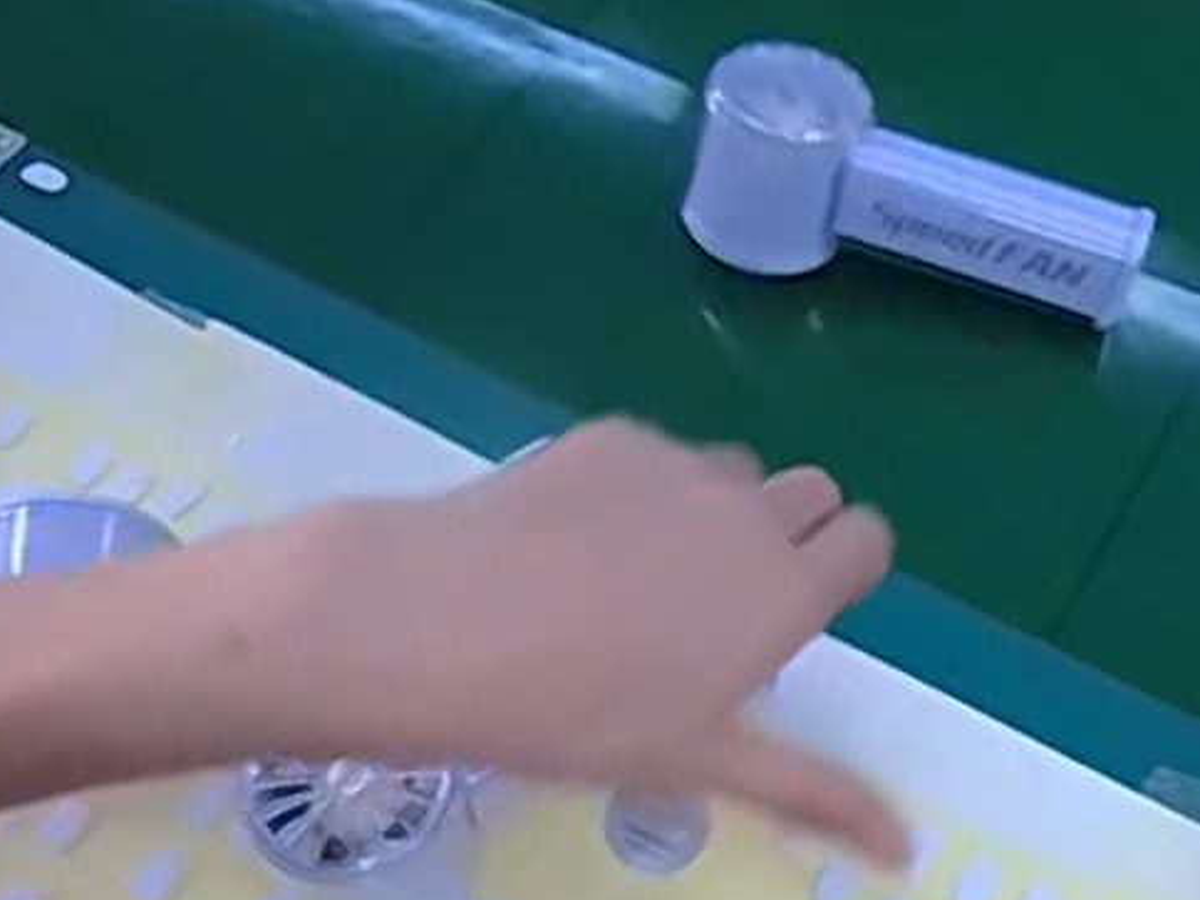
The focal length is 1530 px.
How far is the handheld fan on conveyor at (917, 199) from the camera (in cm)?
52.5
